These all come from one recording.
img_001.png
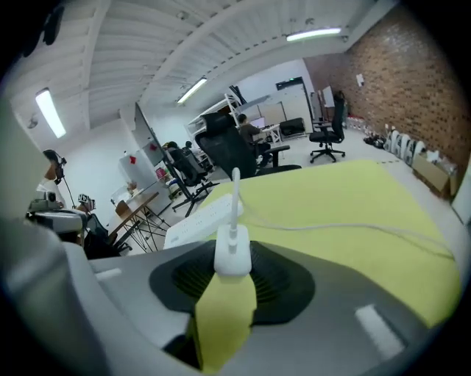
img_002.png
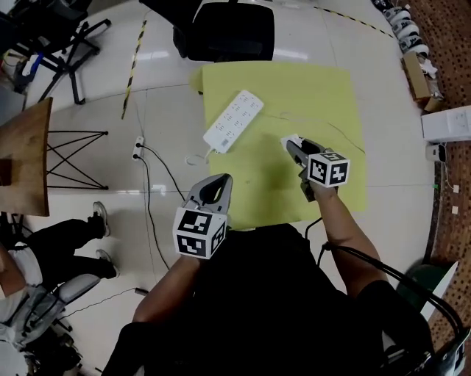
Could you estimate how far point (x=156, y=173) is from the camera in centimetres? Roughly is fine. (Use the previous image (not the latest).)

approximately 233 cm

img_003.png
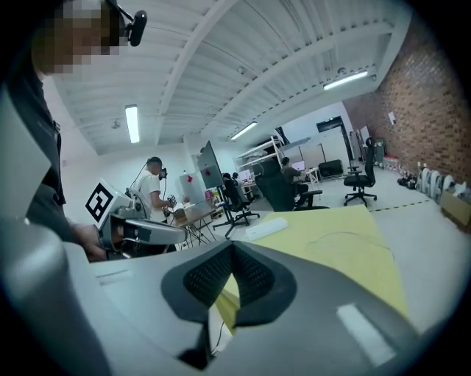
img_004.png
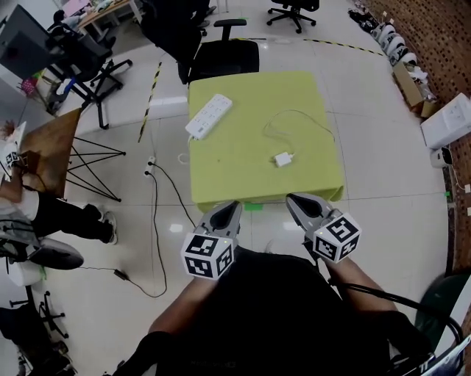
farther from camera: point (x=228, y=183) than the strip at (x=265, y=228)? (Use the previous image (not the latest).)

yes

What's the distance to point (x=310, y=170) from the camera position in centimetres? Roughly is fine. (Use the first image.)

approximately 31 cm

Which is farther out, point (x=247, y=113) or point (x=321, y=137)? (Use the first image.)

point (x=247, y=113)

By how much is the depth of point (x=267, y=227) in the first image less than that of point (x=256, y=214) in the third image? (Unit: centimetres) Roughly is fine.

232 cm

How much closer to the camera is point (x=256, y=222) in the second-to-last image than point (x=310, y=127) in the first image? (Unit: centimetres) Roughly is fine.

85 cm

